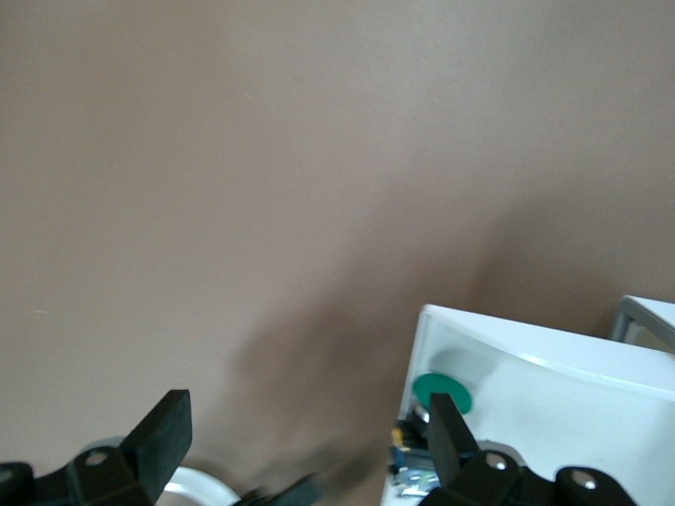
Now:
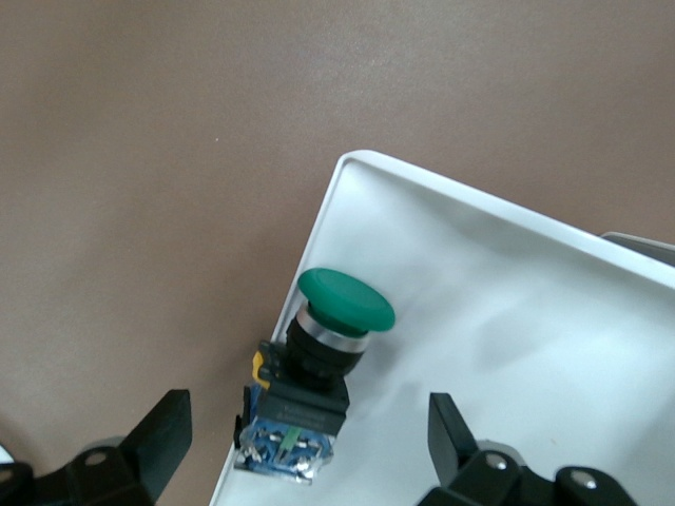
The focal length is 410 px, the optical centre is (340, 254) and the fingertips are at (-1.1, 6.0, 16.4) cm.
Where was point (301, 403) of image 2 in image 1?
[428, 457]
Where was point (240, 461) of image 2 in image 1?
[396, 493]
